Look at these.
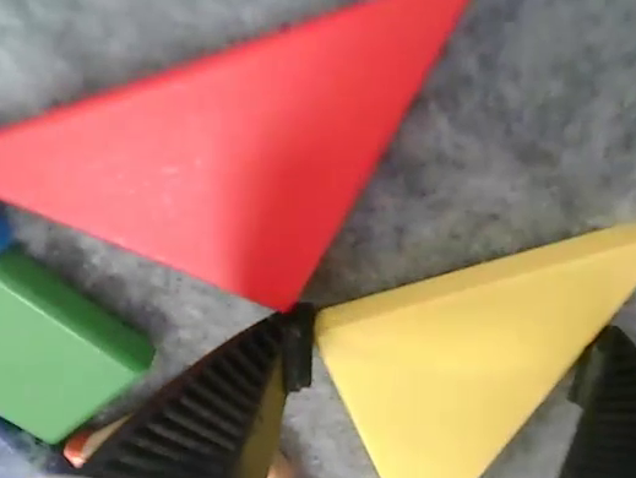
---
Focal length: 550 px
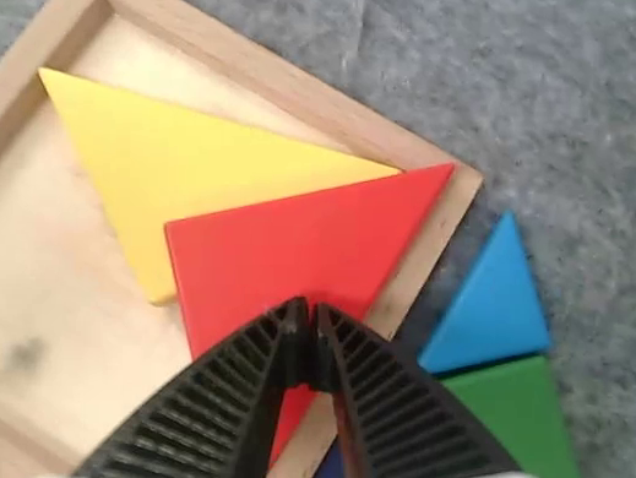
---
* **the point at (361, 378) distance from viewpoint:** 10.5 centimeters
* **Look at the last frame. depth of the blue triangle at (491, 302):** 13.6 centimeters
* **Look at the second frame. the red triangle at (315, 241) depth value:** 13.4 centimeters
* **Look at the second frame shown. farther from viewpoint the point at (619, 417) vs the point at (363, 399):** the point at (619, 417)
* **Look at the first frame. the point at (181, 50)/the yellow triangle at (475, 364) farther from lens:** the yellow triangle at (475, 364)
